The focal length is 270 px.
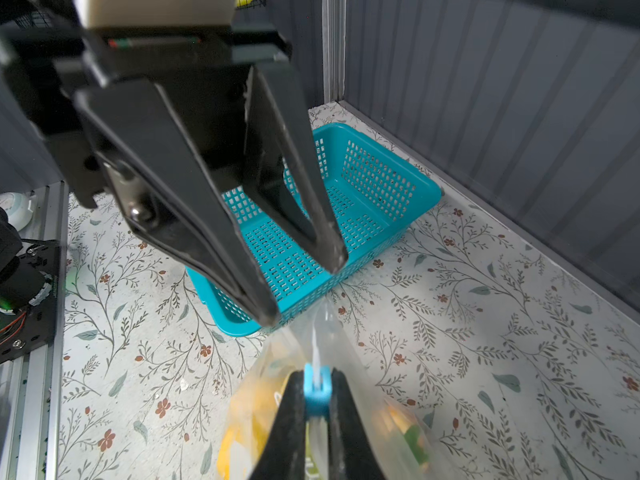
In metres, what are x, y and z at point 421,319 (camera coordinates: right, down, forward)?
(0.145, 0.106, 0.391)

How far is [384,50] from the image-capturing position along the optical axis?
62.3 cm

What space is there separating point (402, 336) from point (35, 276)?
56.7 cm

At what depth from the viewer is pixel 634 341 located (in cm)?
36.0

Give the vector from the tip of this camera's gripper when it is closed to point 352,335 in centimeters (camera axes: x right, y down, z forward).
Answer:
(4.7, 7.6, 28.5)

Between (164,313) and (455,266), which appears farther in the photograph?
(455,266)

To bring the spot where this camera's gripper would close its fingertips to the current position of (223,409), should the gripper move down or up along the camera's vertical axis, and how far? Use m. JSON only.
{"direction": "down", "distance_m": 0.145}

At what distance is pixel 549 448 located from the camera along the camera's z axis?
0.299 m

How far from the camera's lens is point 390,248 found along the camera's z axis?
467 millimetres

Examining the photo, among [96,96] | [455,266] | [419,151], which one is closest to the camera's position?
[96,96]

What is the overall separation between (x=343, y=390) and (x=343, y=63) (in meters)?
0.861

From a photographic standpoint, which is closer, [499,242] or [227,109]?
[227,109]

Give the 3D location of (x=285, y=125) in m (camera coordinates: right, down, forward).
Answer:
(-0.014, -0.042, 0.105)

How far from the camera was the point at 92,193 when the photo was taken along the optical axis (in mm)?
117

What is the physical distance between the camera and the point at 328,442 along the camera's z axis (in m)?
0.075

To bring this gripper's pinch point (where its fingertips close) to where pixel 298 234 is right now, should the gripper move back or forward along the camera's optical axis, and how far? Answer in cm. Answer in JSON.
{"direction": "forward", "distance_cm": 3.1}

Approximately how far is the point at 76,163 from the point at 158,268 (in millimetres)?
408

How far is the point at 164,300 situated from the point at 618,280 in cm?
69.4

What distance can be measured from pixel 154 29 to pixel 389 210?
0.434 meters

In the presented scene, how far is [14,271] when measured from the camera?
0.394 metres

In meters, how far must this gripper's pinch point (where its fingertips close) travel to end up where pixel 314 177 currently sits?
0.072

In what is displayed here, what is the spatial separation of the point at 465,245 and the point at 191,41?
47.7 centimetres

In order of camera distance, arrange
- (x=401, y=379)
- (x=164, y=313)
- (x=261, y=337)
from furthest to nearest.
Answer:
(x=164, y=313)
(x=261, y=337)
(x=401, y=379)

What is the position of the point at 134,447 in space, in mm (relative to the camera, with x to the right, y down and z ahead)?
(-214, 224, 316)

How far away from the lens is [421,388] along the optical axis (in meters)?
0.338

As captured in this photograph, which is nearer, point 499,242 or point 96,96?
point 96,96

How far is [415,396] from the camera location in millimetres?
333
